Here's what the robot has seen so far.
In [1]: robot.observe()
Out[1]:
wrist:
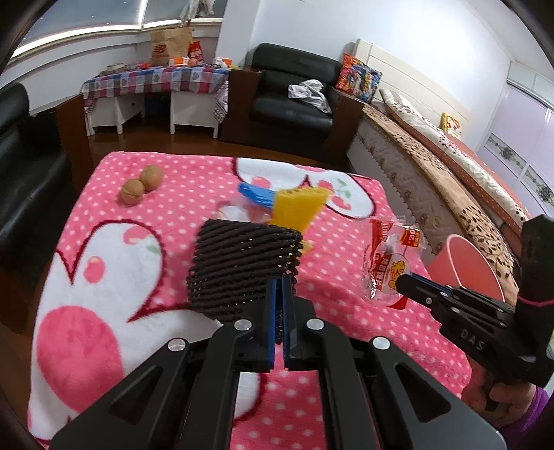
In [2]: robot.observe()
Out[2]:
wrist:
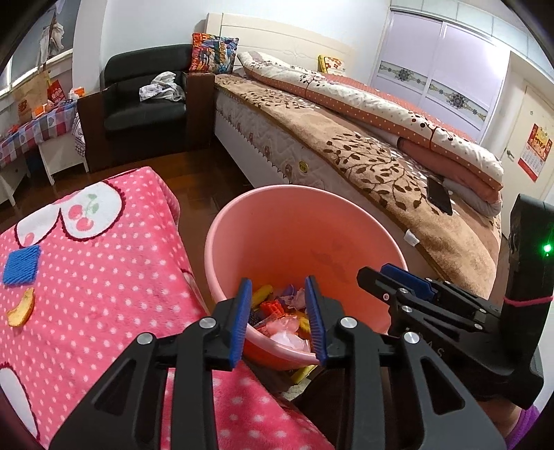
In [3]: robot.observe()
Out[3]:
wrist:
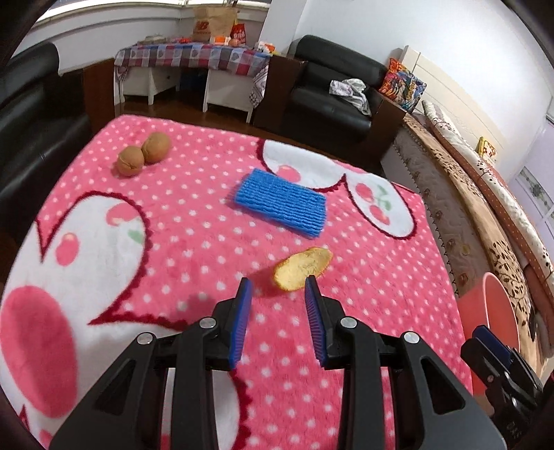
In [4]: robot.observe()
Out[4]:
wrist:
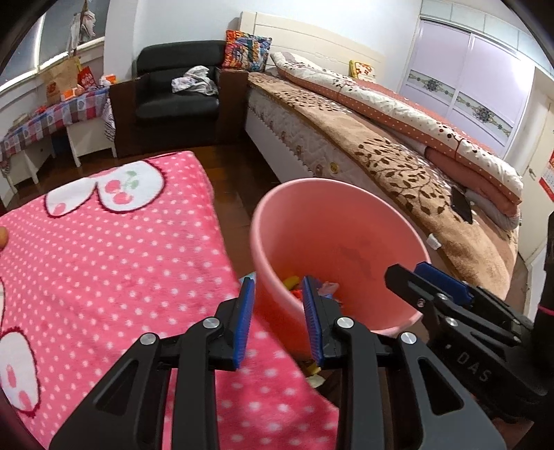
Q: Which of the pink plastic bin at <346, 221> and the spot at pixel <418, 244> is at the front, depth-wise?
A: the spot at pixel <418, 244>
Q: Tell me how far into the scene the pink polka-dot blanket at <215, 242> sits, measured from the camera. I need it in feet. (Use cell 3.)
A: ~0.6 feet
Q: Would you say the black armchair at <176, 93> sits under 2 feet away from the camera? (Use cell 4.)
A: nope
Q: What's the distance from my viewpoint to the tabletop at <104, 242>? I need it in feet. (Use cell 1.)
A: ~0.6 feet
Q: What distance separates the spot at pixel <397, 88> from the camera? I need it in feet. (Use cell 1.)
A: ~4.8 feet
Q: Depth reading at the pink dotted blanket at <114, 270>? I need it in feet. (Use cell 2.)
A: ~0.6 feet
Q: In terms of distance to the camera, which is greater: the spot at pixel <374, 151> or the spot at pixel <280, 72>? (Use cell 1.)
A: the spot at pixel <280, 72>
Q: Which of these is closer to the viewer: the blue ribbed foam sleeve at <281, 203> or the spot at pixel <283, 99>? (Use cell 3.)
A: the blue ribbed foam sleeve at <281, 203>
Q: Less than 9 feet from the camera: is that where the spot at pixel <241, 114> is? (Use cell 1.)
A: yep
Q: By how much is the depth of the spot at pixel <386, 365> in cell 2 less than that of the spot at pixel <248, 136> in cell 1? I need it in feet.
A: 4.2 feet
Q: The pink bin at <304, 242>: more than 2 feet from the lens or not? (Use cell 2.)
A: nope
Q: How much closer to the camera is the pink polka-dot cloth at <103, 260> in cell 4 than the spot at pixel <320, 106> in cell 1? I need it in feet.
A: 3.7 feet
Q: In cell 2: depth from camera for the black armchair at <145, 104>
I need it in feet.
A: ~3.3 feet
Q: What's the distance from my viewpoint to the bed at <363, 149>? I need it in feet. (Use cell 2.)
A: ~1.6 feet
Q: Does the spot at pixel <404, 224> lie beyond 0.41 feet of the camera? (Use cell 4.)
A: yep
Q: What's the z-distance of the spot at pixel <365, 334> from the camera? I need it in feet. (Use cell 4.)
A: ~0.2 feet
